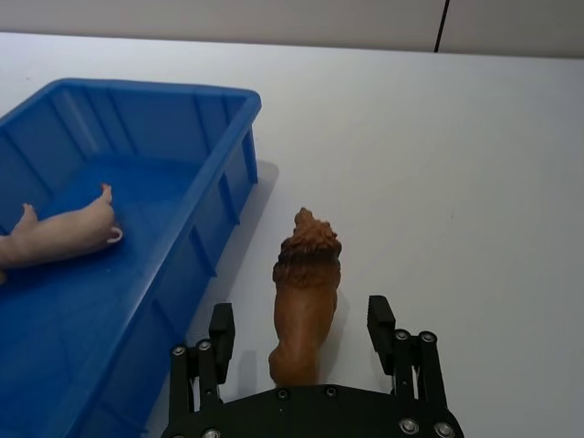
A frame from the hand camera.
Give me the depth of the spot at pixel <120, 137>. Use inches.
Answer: 12.3 in
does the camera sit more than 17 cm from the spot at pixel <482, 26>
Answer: yes
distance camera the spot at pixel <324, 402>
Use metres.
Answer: 0.107 m
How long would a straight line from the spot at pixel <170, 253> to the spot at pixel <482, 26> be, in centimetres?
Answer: 44.8 cm
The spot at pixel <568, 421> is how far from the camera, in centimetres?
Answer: 17.7 cm
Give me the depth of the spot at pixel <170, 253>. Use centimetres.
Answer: 17.0 cm
